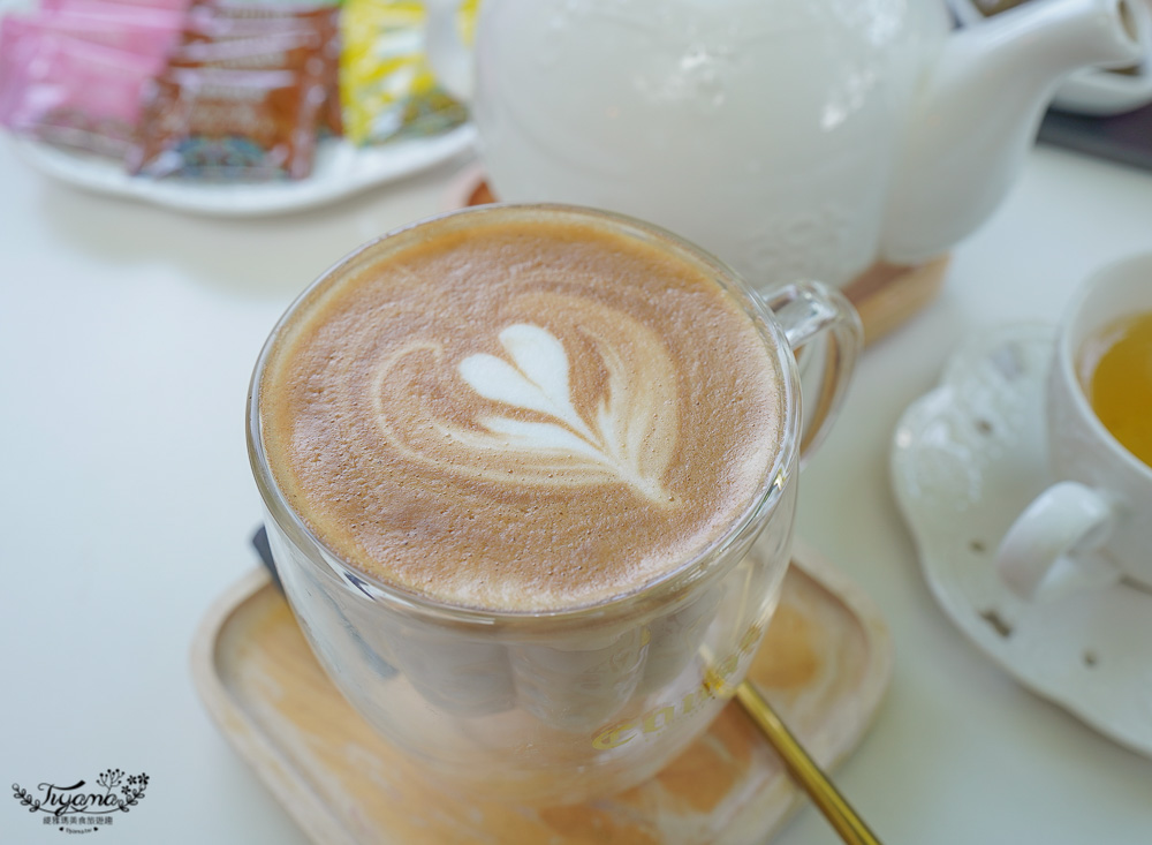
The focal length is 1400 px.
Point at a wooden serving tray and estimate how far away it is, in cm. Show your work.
Position in the image: (864, 292)
Endpoints: (453, 188), (930, 302)
Apparent span = sqrt((930 - 453)**2 + (302 - 188)**2) = 490 px
Real span ~ 13.6 cm
Distance = focal length * real span / apparent span = 1400 * 13.6 / 490 = 38.9 cm
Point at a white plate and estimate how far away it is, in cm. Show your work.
Position in the image: (256, 197)
Endpoints: (35, 166), (470, 145)
Apparent span = sqrt((470 - 35)**2 + (166 - 145)**2) = 436 px
Real span ~ 13.3 cm
Distance = focal length * real span / apparent span = 1400 * 13.3 / 436 = 42.7 cm
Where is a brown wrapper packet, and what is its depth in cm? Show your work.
Position in the image: (229, 125)
Endpoints: (139, 131), (317, 115)
Apparent span = sqrt((317 - 139)**2 + (131 - 115)**2) = 179 px
Real span ~ 5.5 cm
Distance = focal length * real span / apparent span = 1400 * 5.5 / 179 = 43.0 cm
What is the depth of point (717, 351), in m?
0.27
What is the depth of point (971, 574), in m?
0.33
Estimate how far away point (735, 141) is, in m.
0.33
